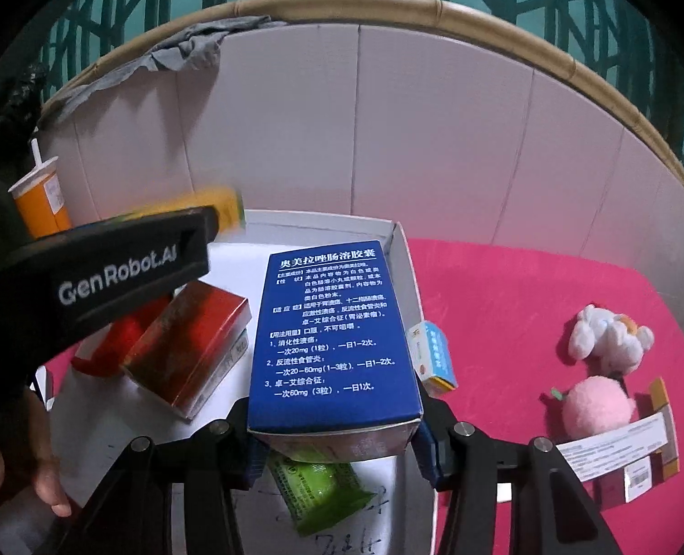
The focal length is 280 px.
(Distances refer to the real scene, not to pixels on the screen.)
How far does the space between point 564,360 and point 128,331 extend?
15.29 inches

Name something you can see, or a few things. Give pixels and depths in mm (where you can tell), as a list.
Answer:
- red box [194,347]: 142 mm
- white plush [607,333]
- green packet [321,492]: 118 mm
- blue medicine box [334,333]: 87 mm
- pink ball [597,406]

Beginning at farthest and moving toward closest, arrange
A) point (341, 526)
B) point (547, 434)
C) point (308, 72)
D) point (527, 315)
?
point (527, 315), point (308, 72), point (547, 434), point (341, 526)

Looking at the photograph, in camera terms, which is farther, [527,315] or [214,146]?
[214,146]

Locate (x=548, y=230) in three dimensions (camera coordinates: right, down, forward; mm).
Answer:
(300, -76, 321)

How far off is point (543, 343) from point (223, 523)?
0.287 metres

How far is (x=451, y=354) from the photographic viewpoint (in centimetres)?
21.1

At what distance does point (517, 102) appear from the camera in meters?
0.222

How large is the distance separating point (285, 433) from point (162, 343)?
0.118m

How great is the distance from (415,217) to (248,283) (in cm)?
20.6

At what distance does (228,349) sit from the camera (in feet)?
0.535

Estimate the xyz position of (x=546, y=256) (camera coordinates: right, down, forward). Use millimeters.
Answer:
(303, -39, 333)

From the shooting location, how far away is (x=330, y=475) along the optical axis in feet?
0.413

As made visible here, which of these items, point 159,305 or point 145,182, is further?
point 145,182

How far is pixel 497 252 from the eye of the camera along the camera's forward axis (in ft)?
1.077

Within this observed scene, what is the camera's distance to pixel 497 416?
166 millimetres

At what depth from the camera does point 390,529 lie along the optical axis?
4.33 inches

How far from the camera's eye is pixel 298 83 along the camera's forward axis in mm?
230
